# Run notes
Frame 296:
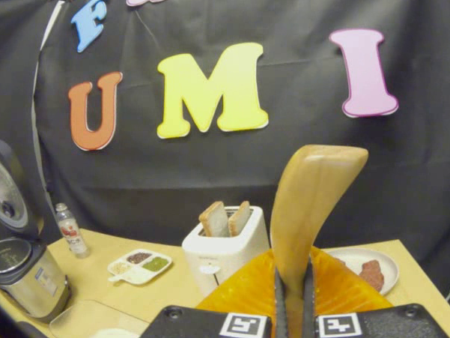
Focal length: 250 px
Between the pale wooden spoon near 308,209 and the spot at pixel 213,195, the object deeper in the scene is the spot at pixel 213,195.
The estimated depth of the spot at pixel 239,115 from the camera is 690 mm.
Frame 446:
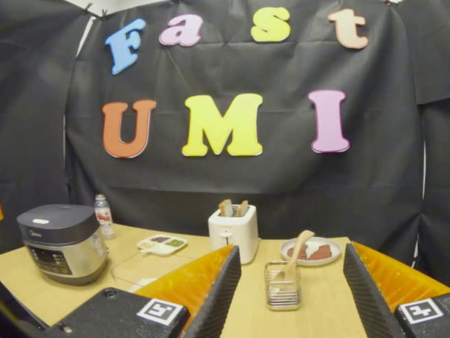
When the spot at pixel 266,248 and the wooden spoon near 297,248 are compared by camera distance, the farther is the spot at pixel 266,248.
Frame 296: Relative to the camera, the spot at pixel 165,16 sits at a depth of 690 mm.
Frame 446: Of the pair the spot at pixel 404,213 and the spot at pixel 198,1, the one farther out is the spot at pixel 198,1.
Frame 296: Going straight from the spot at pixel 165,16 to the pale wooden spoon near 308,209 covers 908 mm.
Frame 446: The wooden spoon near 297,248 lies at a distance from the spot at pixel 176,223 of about 658 mm.
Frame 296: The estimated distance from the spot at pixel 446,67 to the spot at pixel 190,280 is 1006 mm.
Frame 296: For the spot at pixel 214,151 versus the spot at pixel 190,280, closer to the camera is the spot at pixel 190,280.
